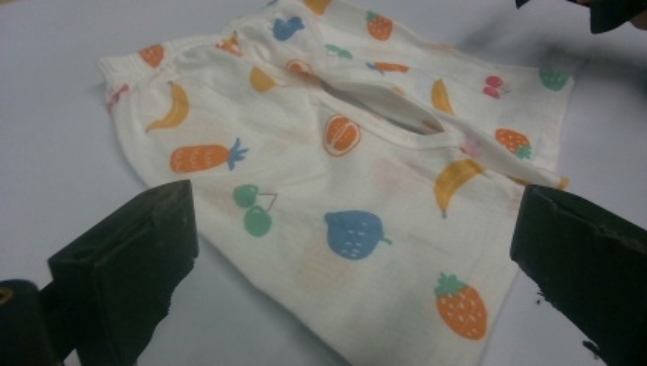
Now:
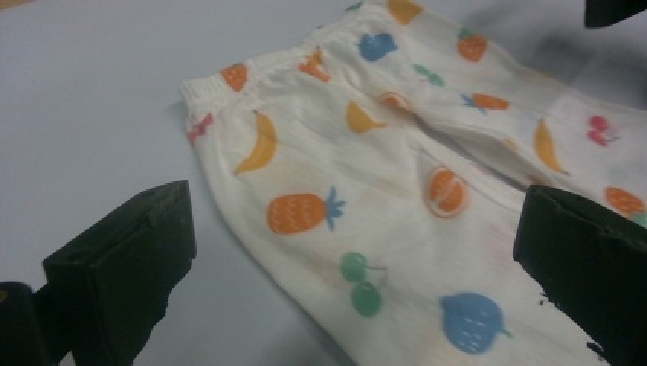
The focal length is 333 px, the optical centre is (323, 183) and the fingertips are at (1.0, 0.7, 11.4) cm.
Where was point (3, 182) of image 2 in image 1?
out of view
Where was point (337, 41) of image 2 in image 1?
[252, 26]
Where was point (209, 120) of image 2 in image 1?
[124, 89]
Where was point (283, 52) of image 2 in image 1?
[201, 36]
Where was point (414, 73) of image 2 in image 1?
[321, 48]
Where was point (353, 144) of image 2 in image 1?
[258, 103]
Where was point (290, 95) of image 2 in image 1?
[203, 68]
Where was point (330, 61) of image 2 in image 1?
[244, 41]
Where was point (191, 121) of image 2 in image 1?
[109, 92]
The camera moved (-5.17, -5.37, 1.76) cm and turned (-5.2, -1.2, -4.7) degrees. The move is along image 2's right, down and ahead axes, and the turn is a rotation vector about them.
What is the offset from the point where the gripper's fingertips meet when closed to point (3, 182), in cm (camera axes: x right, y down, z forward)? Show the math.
Match in image 1: out of view, so can't triangulate
Depth ≈ 16.9 cm
Right of the camera ≈ -16.4 cm
Down from the camera ≈ -0.1 cm
Offset = (right, down, depth) − fingertips = (-16.4, -0.1, 16.9) − (1.0, 0.7, 11.4) = (-17.4, -0.8, 5.5) cm
Would closing now pinch that exact spot? no
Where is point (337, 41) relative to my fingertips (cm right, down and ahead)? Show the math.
Match in image 1: (252, 26)
Lens distortion: small
Corrected for the turn = (252, 26) rotated by (5.2, 1.2, 4.7) degrees = (271, -17)
Parallax in x = 271 − 337 = -66 px
Pixels from centre = 271 − 323 = -52 px
Depth = (focal length × move right − pixels from centre × move ahead) ÷ parallax = (333 × (-5.17) − (-52) × 1.76) ÷ (-66) = (-1721.61 − (-91.52)) ÷ (-66) = -1630.09 ÷ (-66) = 24.7 cm
Right of the camera = (x − centre x) × depth ÷ focal length = (337 − 323) × 24.7 ÷ 333 = 1.0 cm
Down from the camera = (y − centre y) × depth ÷ focal length = (41 − 183) × 24.7 ÷ 333 = -10.5 cm
Offset = (right, down, depth) − fingertips = (1.0, -10.5, 24.7) − (1.0, 0.7, 11.4) = (0.0, -11.2, 13.3) cm
Would closing now pinch that exact spot? no
